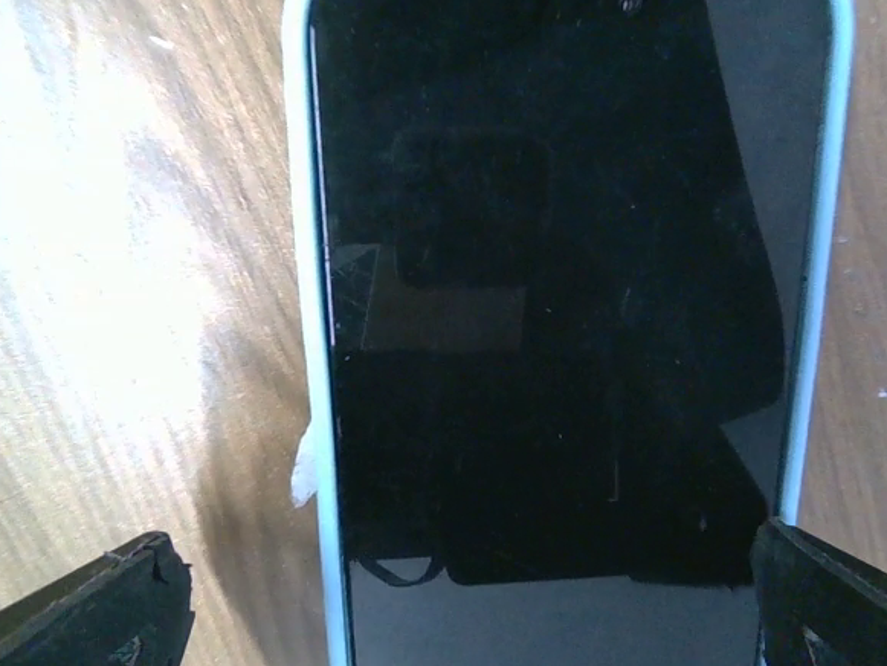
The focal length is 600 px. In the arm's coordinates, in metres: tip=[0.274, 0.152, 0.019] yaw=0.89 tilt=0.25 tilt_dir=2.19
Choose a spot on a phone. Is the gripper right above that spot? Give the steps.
Phone: at (565, 190)
Going straight down, the gripper lands at: (471, 562)
Gap right in the picture: about 0.014 m
Gap up in the picture: about 0.058 m
Picture right, in the arm's axes = (cos(yaw), sin(yaw)) = (cos(0.89), sin(0.89)) = (0.629, 0.777)
Picture up, in the arm's axes = (-sin(yaw), cos(yaw)) = (-0.777, 0.629)
Move = gap right * picture right + gap up * picture up = 0.014 * (0.629, 0.777) + 0.058 * (-0.777, 0.629) = (-0.036, 0.047) m
Goal = tip + move = (0.274, 0.152) + (-0.036, 0.047) = (0.238, 0.199) m
Length of the move = sqrt((-0.036)^2 + 0.047^2) = 0.059 m
Lined up (within 0.02 m)? 0.059 >= 0.02, so no
